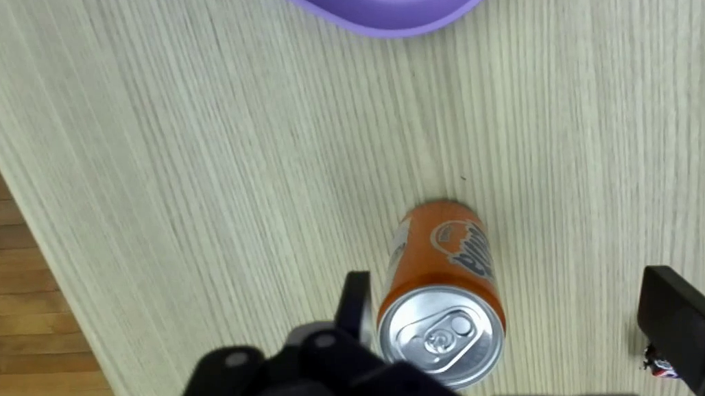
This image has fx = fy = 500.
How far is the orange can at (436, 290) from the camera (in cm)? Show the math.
True size: about 5.0 cm
Edge pixels: (387, 282), (500, 302)
Size in pixels = sqrt((500 - 387)^2 + (302 - 282)^2) = 115 px
Depth = focal length * true size / size in pixels = 500 * 5.0 / 115 = 21.7 cm
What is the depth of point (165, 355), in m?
0.355
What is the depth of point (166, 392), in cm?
36.9
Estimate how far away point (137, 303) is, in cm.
33.9
